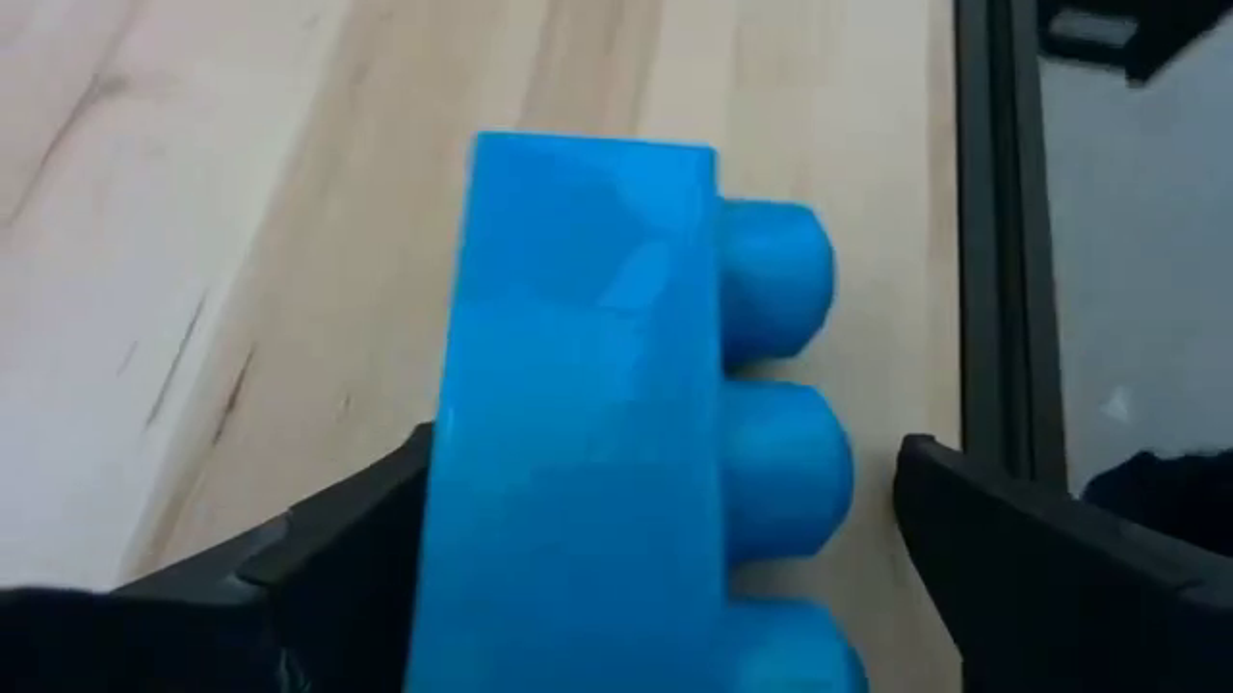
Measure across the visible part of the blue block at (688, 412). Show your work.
Physical span ≈ 5.4 cm
Edge pixels: (440, 412), (829, 412)
Span in the image = 829 - 440 = 389 px
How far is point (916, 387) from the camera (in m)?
0.114
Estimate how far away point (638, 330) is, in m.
0.083
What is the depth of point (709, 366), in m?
0.083
